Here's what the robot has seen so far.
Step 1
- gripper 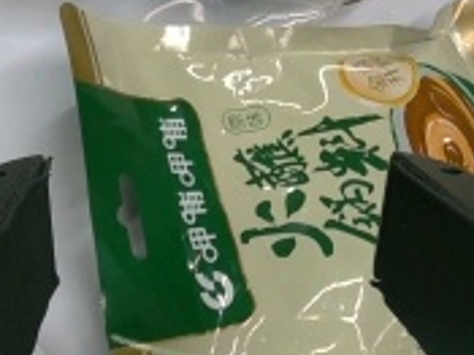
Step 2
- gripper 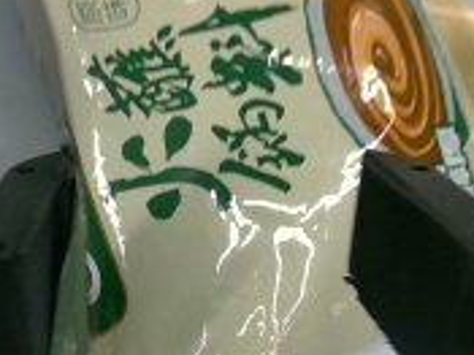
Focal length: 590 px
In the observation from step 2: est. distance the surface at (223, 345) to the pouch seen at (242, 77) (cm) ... 6.3
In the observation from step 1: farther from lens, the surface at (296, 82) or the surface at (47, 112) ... surface at (296, 82)
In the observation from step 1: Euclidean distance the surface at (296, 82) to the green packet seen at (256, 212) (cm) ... 5.2
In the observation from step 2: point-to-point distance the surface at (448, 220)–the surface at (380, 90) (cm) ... 7.5
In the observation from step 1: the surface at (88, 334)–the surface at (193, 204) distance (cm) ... 5.1
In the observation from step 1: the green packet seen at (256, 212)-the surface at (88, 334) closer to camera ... surface at (88, 334)
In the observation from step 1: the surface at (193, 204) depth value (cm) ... 18.0
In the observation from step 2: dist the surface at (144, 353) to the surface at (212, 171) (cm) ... 4.3
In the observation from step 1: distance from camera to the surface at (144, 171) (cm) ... 17.2
